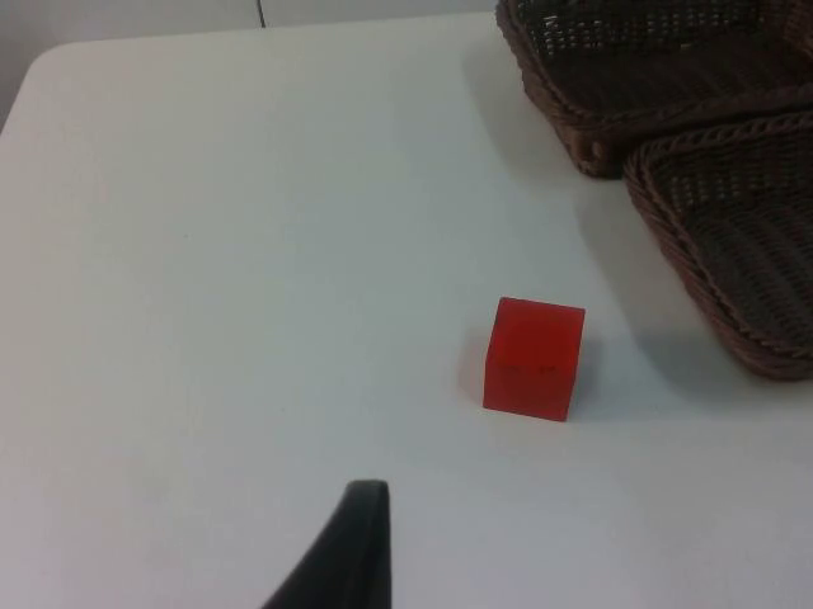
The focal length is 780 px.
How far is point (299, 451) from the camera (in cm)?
44.8
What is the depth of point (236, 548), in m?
0.412
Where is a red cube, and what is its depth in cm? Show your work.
Pixel: (531, 360)
Endpoints: (523, 414), (541, 303)
Size in pixels = √((541 - 523)² + (414 - 303)²) = 112 px
Real size ≈ 6.5 cm
Distance from the camera = focal length × real size / size in pixels = 780 × 6.5 / 112 = 45.3 cm
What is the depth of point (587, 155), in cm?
56.1
